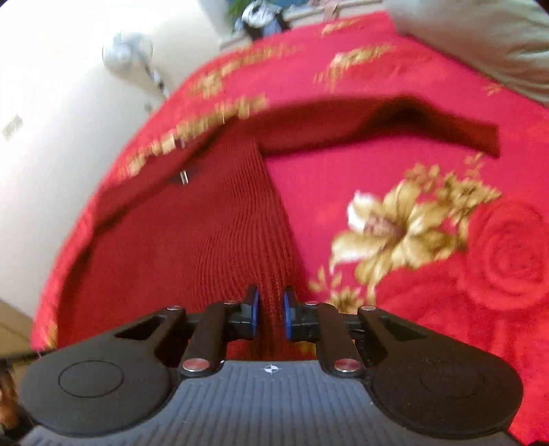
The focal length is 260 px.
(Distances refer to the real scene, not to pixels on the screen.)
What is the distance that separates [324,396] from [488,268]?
0.797ft

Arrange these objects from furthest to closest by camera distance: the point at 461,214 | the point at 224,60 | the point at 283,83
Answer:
the point at 224,60 → the point at 283,83 → the point at 461,214

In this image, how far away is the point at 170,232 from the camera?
39.3 cm

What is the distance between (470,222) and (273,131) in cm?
33.5

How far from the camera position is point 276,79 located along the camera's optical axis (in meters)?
0.661

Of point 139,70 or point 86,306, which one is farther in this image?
point 139,70

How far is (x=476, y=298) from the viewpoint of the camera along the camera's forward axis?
175mm

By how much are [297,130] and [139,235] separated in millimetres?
334

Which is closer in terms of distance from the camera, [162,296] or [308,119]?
[162,296]

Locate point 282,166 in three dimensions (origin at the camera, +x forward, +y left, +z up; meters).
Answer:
(0.389, -0.017, 0.099)

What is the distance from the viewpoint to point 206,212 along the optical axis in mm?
377

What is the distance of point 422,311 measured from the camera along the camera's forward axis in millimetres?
195

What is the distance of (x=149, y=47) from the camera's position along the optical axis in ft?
4.753

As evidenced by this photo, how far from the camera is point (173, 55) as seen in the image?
1.684 meters

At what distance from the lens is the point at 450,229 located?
224 millimetres

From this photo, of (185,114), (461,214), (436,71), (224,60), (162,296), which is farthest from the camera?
(224,60)

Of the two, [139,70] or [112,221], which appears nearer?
[112,221]

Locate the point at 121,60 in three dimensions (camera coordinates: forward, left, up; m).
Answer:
(1.432, 1.170, 1.333)

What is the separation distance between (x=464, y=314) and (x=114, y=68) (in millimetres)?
2408

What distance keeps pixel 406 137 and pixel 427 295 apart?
0.789 ft

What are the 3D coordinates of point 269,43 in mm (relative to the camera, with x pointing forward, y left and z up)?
(1034, 6, 928)

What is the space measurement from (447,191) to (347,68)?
481 millimetres

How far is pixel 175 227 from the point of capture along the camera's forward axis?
39.2 cm
